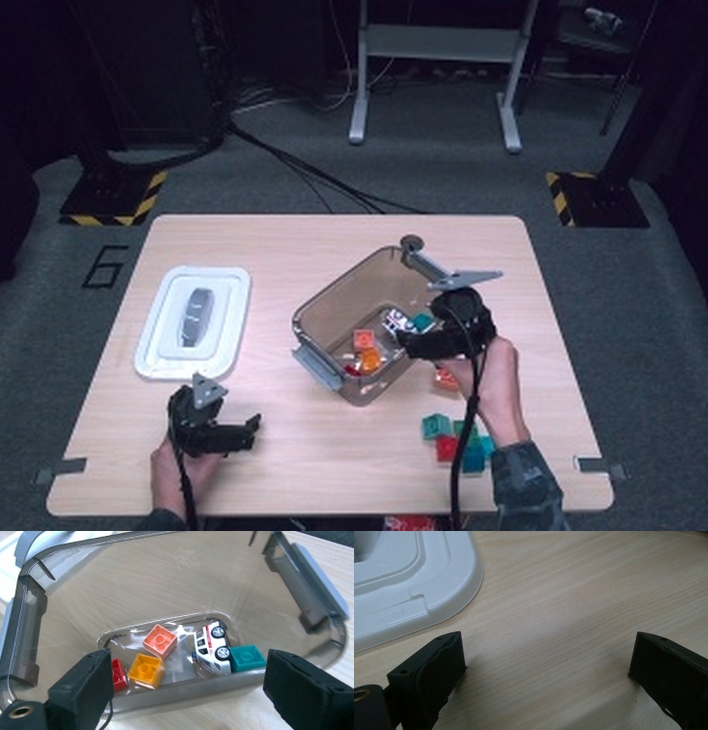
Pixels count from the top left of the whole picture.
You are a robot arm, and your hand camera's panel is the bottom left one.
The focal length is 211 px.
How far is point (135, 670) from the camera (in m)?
0.25
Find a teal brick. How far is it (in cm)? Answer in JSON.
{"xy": [249, 658], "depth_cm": 24.1}
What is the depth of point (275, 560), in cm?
19.6
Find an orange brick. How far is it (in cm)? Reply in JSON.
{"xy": [146, 670], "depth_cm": 24.7}
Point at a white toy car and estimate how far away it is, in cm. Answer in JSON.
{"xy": [212, 649], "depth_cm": 23.6}
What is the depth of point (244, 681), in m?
0.13
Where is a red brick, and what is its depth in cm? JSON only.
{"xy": [119, 675], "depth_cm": 24.7}
